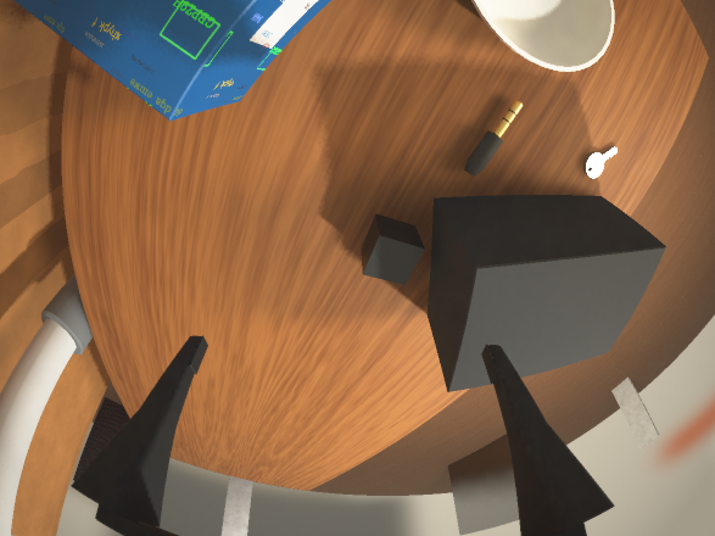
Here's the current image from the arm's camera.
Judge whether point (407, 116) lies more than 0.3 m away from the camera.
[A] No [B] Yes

A

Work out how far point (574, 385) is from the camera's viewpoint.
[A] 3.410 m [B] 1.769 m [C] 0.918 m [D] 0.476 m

B

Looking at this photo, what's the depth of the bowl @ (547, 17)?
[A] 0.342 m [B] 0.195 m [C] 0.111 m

C

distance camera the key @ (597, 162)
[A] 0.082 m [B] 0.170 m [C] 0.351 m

B

